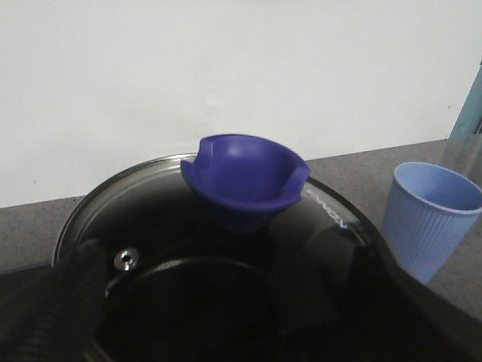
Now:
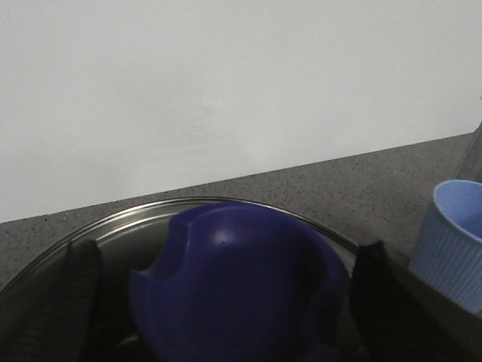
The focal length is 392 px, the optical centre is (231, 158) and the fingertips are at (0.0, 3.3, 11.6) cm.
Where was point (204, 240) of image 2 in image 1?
[221, 154]
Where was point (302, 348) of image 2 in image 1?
[277, 197]
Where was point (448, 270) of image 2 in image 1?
[407, 232]
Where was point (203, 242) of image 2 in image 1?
[221, 154]
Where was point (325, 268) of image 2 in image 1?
[295, 166]
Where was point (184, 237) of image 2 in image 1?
[209, 150]
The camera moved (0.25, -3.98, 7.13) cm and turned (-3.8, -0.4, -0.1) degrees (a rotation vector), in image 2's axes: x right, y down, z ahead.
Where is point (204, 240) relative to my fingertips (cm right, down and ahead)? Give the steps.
Same point in image 1: (221, 154)
Lens distortion: small
Corrected for the turn = (221, 154) rotated by (3.8, 0.4, 0.1) degrees = (224, 128)
Disparity in y = 128 - 240 = -112 px
Pixels from centre = 128 - 158 = -30 px
Depth = (focal length * move down - pixels from centre * move ahead) / disparity = (392 * (-3.98) - (-30) * 7.13) / (-112) = (-1560.16 - (-213.9)) / (-112) = -1346.26 / (-112) = 12.0 cm
Right of the camera = (x - centre x) * depth / focal length = (204 - 231) * 12.0 / 392 = -0.8 cm
Down from the camera = (y - centre y) * depth / focal length = (240 - 158) * 12.0 / 392 = 2.5 cm
Offset = (right, down, depth) - fingertips = (-0.8, 2.5, 12.0) - (0.0, 3.3, 11.6) = (-0.8, -0.8, 0.4) cm
Between the fingers? maybe
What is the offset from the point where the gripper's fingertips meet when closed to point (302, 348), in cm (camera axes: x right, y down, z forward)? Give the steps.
Same point in image 1: (277, 197)
Lens distortion: small
Corrected for the turn = (277, 197) rotated by (3.8, 0.4, 0.1) degrees = (280, 171)
Disparity in y = 171 - 348 = -177 px
Pixels from centre = 171 - 158 = 13 px
Depth = (focal length * move down - pixels from centre * move ahead) / disparity = (392 * (-3.98) - 13 * 7.13) / (-177) = (-1560.16 - 92.69) / (-177) = -1652.85 / (-177) = 9.3 cm
Right of the camera = (x - centre x) * depth / focal length = (302 - 231) * 9.3 / 392 = 1.7 cm
Down from the camera = (y - centre y) * depth / focal length = (348 - 158) * 9.3 / 392 = 4.5 cm
Offset = (right, down, depth) - fingertips = (1.7, 4.5, 9.3) - (0.0, 3.3, 11.6) = (1.7, 1.2, -2.3) cm
Between the fingers? maybe
